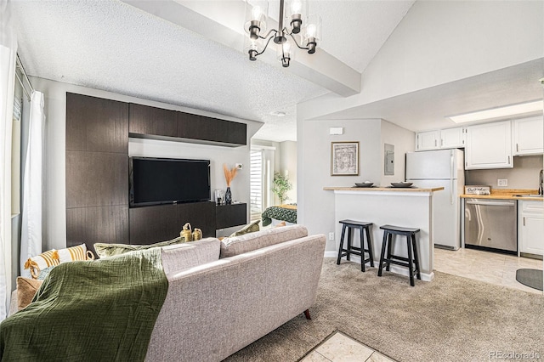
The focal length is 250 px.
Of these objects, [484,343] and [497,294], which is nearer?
[484,343]

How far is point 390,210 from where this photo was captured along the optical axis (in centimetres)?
330

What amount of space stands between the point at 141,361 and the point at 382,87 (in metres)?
3.26

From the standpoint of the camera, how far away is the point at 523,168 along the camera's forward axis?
4.12 meters

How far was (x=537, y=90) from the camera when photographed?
2.69m

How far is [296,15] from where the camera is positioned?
1.39m

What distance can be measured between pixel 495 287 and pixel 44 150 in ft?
17.5

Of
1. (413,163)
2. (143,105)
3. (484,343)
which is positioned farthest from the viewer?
(413,163)

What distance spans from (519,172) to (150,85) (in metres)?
5.82

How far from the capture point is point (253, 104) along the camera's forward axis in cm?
405

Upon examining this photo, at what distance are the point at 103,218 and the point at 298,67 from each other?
117 inches

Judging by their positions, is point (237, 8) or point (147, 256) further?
point (237, 8)

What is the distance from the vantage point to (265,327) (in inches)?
69.2

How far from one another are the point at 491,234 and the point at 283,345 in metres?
4.04

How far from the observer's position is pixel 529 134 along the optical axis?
379 centimetres

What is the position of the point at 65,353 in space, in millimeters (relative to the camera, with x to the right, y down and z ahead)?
(-734, 613, 897)

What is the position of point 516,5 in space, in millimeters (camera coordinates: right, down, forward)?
(2018, -1449, 2080)

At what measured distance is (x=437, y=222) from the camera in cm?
438

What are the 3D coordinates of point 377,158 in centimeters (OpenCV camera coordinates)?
(165, -35, 393)

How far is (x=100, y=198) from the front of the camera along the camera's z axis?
3180 millimetres

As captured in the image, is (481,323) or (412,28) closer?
(481,323)

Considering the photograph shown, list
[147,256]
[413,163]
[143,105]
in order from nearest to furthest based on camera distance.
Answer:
[147,256] < [143,105] < [413,163]

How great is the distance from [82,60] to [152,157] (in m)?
1.55
